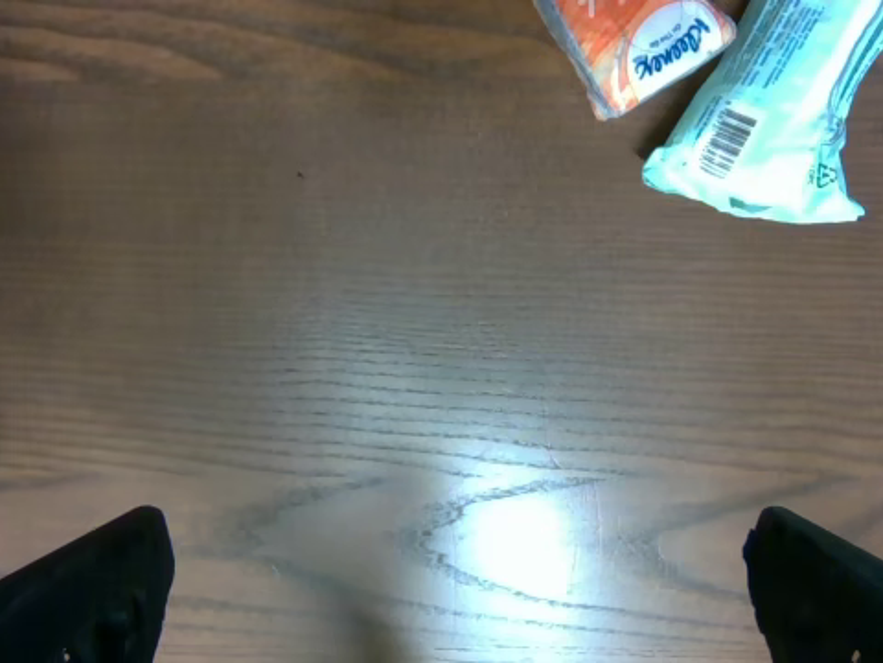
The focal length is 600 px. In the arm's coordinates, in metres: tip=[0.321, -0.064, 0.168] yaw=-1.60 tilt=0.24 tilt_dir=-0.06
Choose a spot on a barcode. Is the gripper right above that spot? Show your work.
Barcode: pixel (733, 126)
Spot straight below the gripper: (449, 322)
Offset right in the picture ≈ 0.102 m
Offset up in the picture ≈ 0.082 m
Picture right, in the arm's axes = (cos(yaw), sin(yaw)) = (cos(-1.60), sin(-1.60)) = (-0.029, -1.000)
Picture up, in the arm's axes = (-sin(yaw), cos(yaw)) = (1.000, -0.029)
Move = offset right × picture right + offset up × picture up = 0.102 × (-0.029, -1.000) + 0.082 × (1.000, -0.029) = (0.079, -0.104) m
Goal = tip + move = (0.321, -0.064) + (0.079, -0.104) = (0.400, -0.168) m
Distance to move = √(0.079² + (-0.104)²) = 0.131 m
Lined up (within 0.02 m)? 0.131 ≥ 0.02, so no
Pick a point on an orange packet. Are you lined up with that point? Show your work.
Orange packet: pixel (635, 43)
Spot straight below the gripper: (449, 322)
Offset right in the picture ≈ 0.064 m
Offset up in the picture ≈ 0.109 m
Picture right, in the arm's axes = (cos(yaw), sin(yaw)) = (cos(-1.60), sin(-1.60)) = (-0.029, -1.000)
Picture up, in the arm's axes = (-sin(yaw), cos(yaw)) = (1.000, -0.029)
Move = offset right × picture right + offset up × picture up = 0.064 × (-0.029, -1.000) + 0.109 × (1.000, -0.029) = (0.107, -0.067) m
Goal = tip + move = (0.321, -0.064) + (0.107, -0.067) = (0.428, -0.131) m
Distance to move = √(0.107² + (-0.067)²) = 0.126 m
Lined up (within 0.02 m)? 0.126 ≥ 0.02, so no
